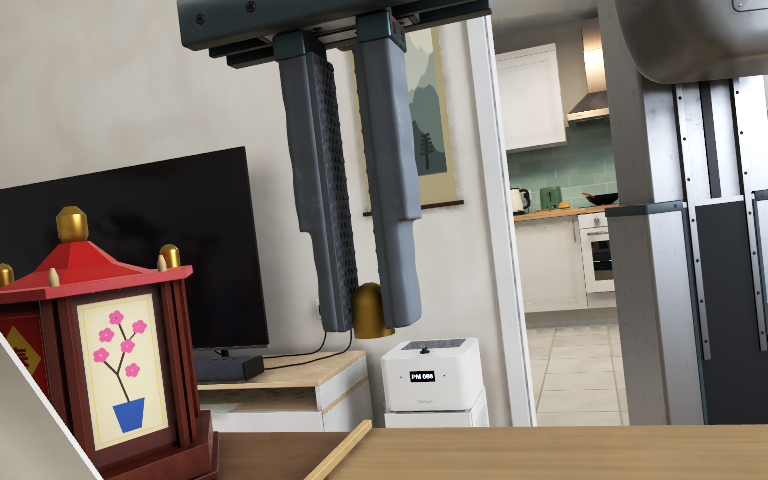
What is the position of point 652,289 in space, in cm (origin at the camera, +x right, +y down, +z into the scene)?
(39.5, 7.3, 89.7)

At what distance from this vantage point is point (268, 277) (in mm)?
2428

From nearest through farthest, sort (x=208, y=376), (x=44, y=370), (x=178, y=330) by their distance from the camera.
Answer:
(x=44, y=370) < (x=178, y=330) < (x=208, y=376)

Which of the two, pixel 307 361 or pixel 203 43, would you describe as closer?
pixel 203 43

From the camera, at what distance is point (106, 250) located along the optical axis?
2368 mm

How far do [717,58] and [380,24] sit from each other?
64.3cm

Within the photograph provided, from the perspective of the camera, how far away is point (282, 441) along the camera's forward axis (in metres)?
0.596

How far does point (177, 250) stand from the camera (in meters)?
0.602

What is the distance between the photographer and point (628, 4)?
2.666 feet

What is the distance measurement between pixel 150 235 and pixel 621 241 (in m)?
1.830

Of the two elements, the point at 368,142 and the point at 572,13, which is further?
the point at 572,13

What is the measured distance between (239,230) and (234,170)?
214 mm

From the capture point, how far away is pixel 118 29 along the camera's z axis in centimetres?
258.7

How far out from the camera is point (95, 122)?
2.653 meters

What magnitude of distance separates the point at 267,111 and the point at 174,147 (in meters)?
0.454

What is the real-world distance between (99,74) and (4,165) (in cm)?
67.9

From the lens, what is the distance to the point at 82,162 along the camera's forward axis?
8.818 feet

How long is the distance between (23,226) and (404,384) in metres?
1.719

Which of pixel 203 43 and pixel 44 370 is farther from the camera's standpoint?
pixel 44 370

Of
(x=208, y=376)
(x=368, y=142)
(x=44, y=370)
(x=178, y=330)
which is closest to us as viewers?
(x=368, y=142)

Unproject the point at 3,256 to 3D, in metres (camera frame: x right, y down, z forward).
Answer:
(-1.582, 0.069, 2.539)

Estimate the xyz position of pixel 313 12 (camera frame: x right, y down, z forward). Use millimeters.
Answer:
(-28, -91, 245)

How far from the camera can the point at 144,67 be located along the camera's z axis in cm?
255.6
